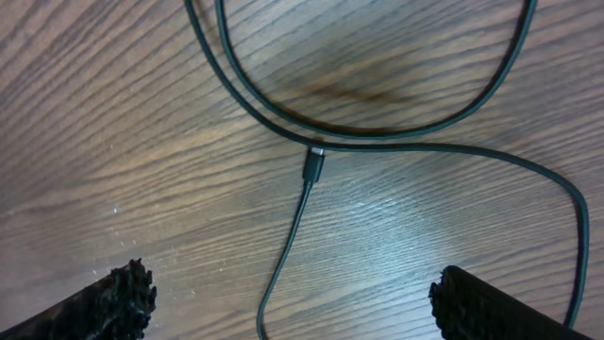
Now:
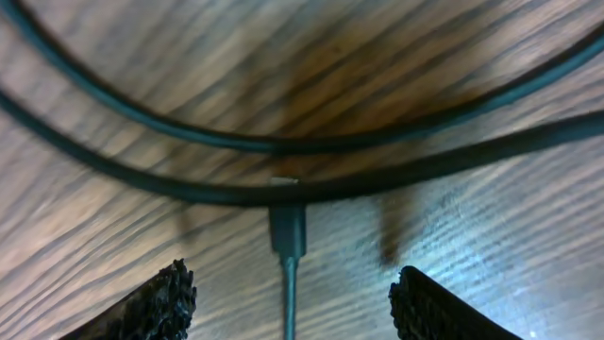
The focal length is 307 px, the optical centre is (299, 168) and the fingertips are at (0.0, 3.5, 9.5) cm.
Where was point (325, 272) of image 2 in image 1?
[322, 195]
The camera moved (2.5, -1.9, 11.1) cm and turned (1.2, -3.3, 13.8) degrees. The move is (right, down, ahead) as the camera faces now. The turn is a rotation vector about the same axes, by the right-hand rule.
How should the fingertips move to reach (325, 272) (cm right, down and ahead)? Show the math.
Same point in image 1: (322, 195)
Lens distortion: small
Without the rotation = (322, 195) rotated by (-1.2, 3.3, -13.8) degrees = (346, 193)
Disparity in y = 193 - 272 = -79 px
Pixels from centre = 193 - 168 = 25 px
Depth = (focal length · move down - pixels from centre · move ahead) / disparity = (307 · (-1.9) - 25 · 11.1) / (-79) = (-583.3 - 277.5) / (-79) = -860.8 / (-79) = 10.9 cm
Right of the camera = (x - centre x) · depth / focal length = (325 - 299) · 10.9 / 307 = 0.9 cm
Down from the camera = (y - centre y) · depth / focal length = (272 - 168) · 10.9 / 307 = 3.7 cm
Offset = (right, down, depth) - fingertips = (0.9, 3.7, 10.9) - (0.0, 3.5, 9.5) = (0.9, 0.2, 1.4) cm
If I closed now, would that point be between the fingertips? maybe
